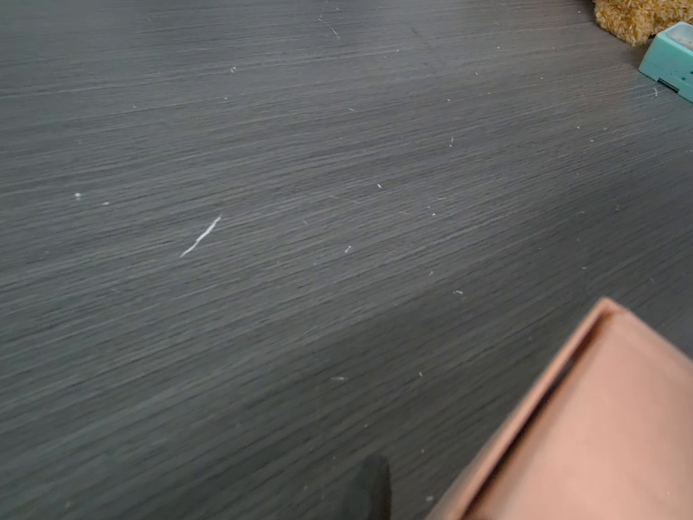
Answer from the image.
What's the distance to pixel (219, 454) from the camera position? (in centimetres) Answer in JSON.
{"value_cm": 14.6}
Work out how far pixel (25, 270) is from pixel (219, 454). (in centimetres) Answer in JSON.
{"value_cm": 10.4}
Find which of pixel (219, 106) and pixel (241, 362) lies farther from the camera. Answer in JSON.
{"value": "pixel (219, 106)"}
